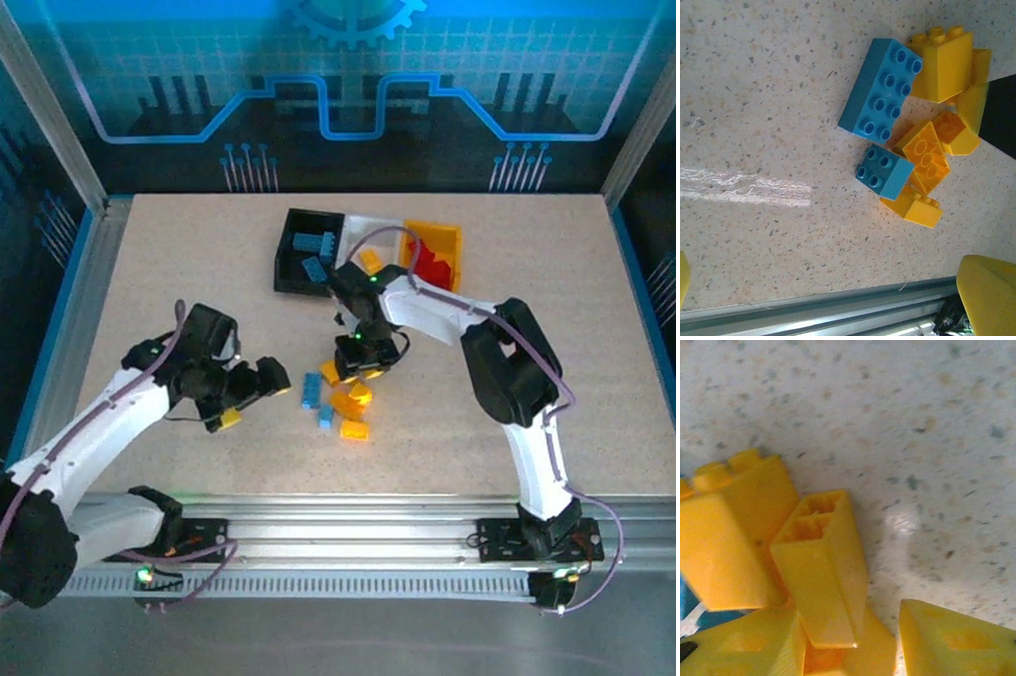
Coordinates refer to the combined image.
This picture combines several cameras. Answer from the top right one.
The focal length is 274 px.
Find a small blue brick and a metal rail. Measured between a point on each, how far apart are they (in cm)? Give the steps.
Small blue brick: at (883, 170), depth ≈ 20.0 cm
Metal rail: at (805, 312), depth ≈ 26.7 cm
Difference across the image ≈ 15.3 cm
Depth difference = 26.7 - 20.0 = 6.7 cm
Straight-line distance = √(difference across the image² + depth difference²) = √(15.3² + 6.7²) = 16.7 cm
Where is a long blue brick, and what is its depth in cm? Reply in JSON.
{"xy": [881, 87], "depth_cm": 17.7}
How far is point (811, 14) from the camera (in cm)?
15.7
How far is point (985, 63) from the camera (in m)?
0.188
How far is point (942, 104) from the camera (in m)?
0.237
